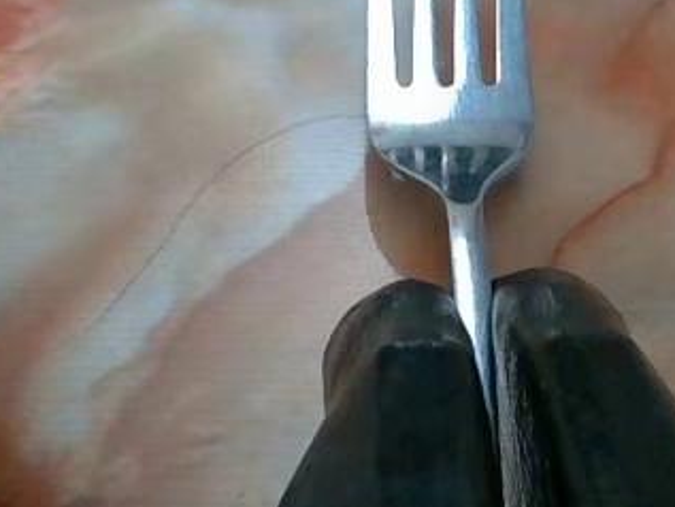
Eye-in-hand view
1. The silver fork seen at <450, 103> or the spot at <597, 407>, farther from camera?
The silver fork seen at <450, 103>.
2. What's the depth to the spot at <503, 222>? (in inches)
5 inches.
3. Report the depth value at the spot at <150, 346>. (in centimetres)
11 centimetres.
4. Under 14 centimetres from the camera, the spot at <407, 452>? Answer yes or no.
Yes.
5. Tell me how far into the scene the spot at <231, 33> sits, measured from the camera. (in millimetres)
145 millimetres.
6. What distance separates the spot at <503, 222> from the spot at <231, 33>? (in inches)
2 inches.
